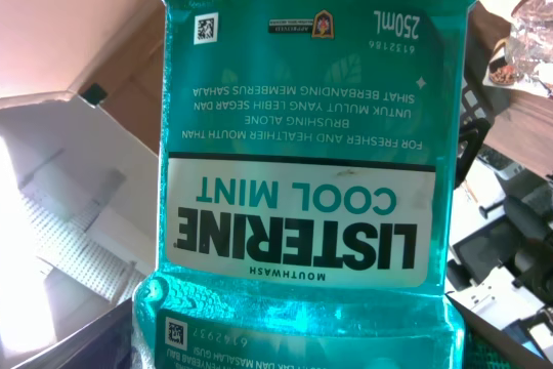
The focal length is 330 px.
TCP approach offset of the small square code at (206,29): 1 cm
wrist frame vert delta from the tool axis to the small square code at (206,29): up 7 cm
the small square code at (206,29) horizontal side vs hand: left
